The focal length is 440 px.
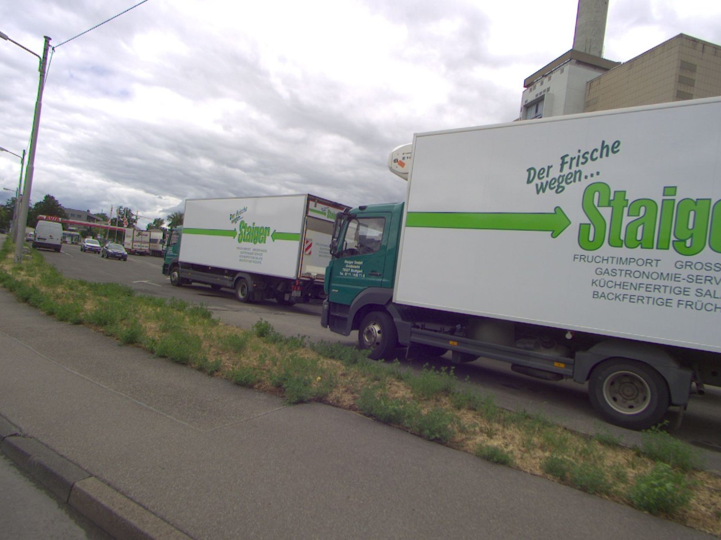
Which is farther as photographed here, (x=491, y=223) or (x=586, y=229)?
(x=491, y=223)

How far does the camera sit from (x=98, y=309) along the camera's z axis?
826cm

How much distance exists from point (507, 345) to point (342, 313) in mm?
2968

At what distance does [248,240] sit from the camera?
15754 mm

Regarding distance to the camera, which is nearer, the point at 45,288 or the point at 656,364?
the point at 656,364

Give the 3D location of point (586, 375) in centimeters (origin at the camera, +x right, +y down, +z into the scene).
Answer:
(272, 123, 536)

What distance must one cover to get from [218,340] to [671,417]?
6446 millimetres

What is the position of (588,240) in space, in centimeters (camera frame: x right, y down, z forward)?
(276, -33, 543)

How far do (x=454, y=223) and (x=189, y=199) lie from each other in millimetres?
15336

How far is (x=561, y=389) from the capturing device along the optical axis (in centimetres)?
727

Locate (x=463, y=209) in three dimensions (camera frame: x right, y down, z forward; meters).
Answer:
(1.48, -0.83, 6.42)

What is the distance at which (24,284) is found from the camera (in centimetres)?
1019

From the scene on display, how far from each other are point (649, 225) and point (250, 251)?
12785mm

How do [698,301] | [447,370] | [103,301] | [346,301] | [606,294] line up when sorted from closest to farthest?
[698,301]
[606,294]
[447,370]
[346,301]
[103,301]

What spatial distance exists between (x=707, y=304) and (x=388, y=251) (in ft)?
13.6

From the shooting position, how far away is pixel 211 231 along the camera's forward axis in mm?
17485

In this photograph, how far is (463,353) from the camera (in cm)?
644

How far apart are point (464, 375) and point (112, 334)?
5.41 meters

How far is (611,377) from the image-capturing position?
17.2 feet

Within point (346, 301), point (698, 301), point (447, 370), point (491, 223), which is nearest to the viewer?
point (698, 301)

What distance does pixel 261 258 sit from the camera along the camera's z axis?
15.2 m

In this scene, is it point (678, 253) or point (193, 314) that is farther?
point (193, 314)

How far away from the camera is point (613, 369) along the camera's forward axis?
519cm
